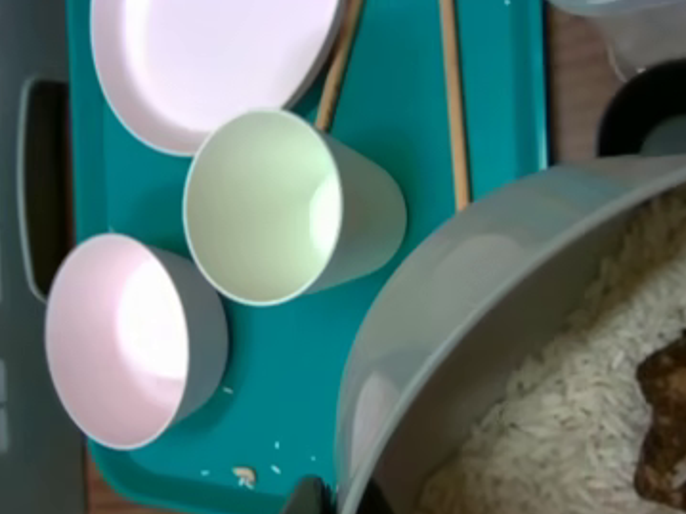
Point (111,299) appears at a camera distance of 15.3 inches.
The distance between the lens and point (650,295) is 4.8 inches.
A string stretched from point (423,486) to point (352,476) would measure 2.1 inches.
Looking through the camera, point (127,12) is about 15.5 inches away.
Between point (172,358) and point (352,476), the nearer to the camera turns out to be point (352,476).
Point (432,18) appears at a camera distance of 11.7 inches.
